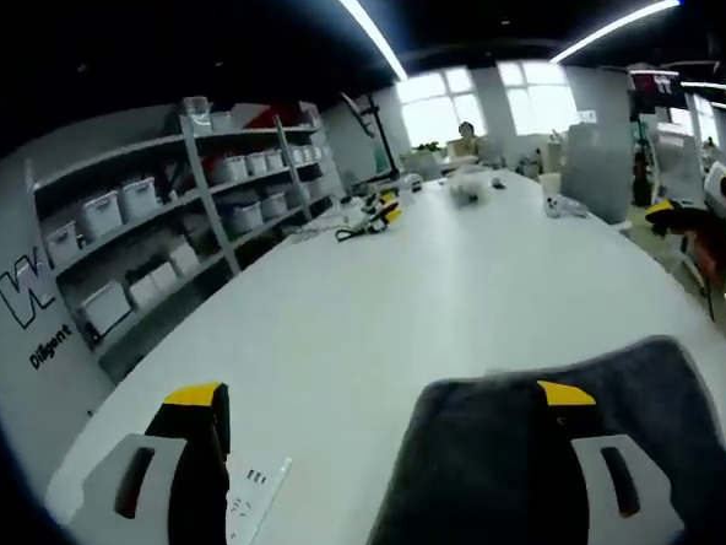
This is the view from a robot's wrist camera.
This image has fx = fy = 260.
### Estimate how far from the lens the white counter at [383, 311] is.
approximately 42.0 centimeters

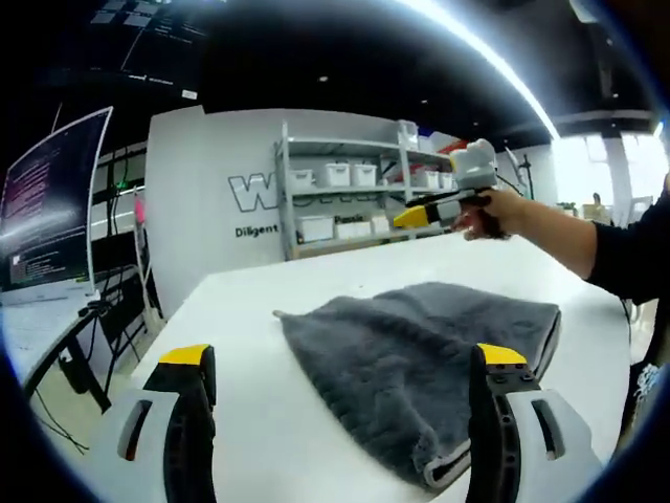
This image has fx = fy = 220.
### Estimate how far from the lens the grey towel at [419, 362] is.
approximately 21.1 centimeters

